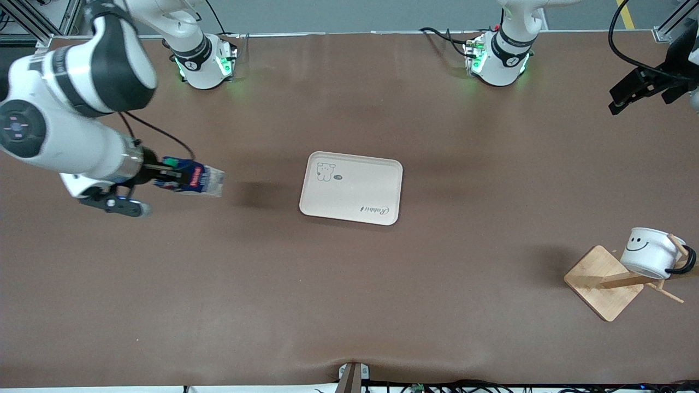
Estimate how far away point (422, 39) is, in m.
1.341
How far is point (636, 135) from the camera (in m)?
1.194
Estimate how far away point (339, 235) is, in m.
1.090
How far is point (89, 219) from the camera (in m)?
1.123
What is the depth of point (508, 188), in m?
1.130
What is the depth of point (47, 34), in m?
1.380
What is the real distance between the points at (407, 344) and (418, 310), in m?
0.096
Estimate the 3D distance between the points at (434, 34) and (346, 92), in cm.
42.2
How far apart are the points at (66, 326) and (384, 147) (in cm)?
106.5
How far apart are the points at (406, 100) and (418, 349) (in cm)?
80.1
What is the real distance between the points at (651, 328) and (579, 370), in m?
0.241
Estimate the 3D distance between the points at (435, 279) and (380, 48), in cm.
84.1
